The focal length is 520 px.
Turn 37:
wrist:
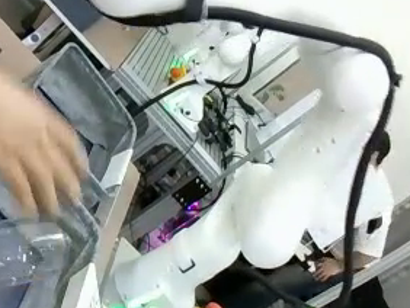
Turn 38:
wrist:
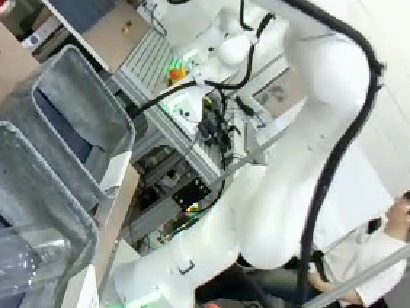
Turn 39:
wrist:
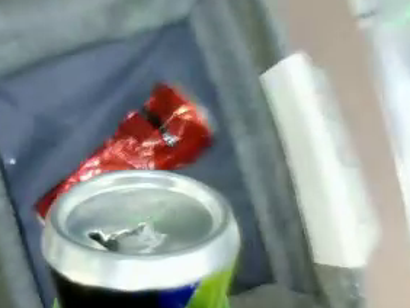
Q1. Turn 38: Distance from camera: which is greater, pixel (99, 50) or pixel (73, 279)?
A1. pixel (99, 50)

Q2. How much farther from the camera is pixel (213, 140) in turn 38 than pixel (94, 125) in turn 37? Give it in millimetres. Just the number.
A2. 1180

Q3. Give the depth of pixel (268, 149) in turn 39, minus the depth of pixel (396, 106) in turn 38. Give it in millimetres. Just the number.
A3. -3138

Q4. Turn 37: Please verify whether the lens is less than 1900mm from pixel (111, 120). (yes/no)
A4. yes

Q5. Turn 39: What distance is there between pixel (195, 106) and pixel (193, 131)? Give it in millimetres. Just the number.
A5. 17

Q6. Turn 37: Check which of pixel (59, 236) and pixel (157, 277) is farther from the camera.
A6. pixel (157, 277)

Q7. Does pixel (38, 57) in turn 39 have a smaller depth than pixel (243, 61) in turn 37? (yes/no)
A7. yes

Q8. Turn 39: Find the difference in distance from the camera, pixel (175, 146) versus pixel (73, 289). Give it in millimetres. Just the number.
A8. 224

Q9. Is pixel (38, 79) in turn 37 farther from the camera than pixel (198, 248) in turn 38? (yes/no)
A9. no

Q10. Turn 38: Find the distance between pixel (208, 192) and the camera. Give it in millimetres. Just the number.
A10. 2076

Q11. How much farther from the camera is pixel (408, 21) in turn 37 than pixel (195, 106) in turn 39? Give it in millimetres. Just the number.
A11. 2893

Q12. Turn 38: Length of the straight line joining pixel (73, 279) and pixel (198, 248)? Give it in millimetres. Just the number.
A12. 361

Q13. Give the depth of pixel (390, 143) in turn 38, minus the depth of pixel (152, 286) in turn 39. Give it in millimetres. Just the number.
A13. 3463

